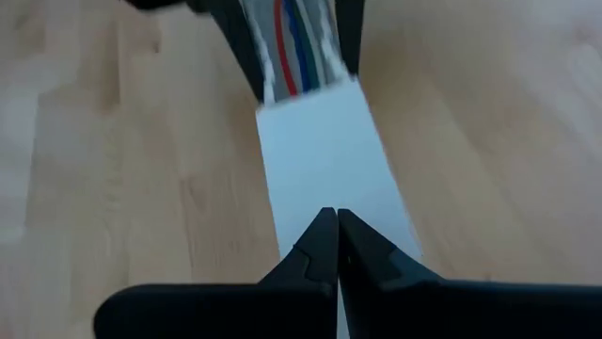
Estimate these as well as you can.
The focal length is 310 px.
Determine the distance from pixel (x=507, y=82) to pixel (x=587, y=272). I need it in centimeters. Around 9.6 cm, point to point.
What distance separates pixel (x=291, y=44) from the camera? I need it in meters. Close to 0.150 m.
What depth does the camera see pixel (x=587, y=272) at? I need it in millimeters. Approximately 118 mm.
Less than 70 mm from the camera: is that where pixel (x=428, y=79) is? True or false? false
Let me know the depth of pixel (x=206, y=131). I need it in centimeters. Pixel (x=206, y=131) sits about 22.2 cm away.
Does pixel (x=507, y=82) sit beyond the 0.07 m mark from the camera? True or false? true
